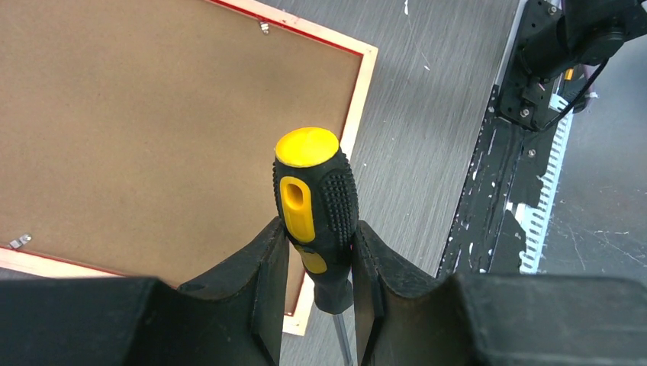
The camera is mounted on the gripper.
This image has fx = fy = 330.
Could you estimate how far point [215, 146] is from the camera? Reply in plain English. It's 13.6 inches away.
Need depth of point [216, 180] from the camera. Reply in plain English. Approximately 13.4 inches.
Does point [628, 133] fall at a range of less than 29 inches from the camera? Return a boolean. True
